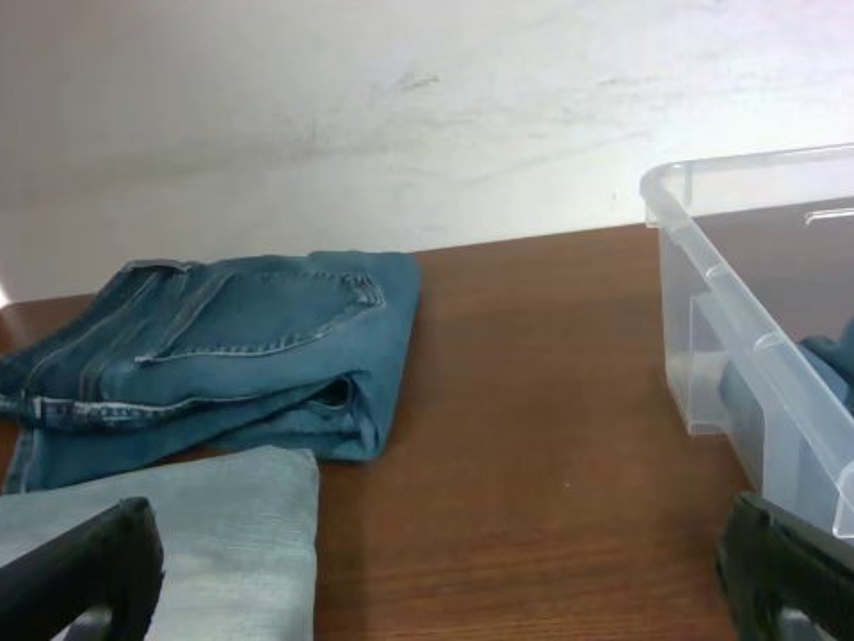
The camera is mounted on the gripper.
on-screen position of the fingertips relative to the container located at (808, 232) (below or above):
below
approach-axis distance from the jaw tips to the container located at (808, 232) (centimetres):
26.6
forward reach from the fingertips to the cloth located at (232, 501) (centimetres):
14.3
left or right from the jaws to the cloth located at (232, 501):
left
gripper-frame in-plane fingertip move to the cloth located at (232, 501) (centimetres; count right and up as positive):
(-10.4, -13.0)
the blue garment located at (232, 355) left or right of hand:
left
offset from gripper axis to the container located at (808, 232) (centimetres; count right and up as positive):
(22.0, -3.2)
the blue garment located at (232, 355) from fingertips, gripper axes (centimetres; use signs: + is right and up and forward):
(-13.8, -11.2, 25.5)
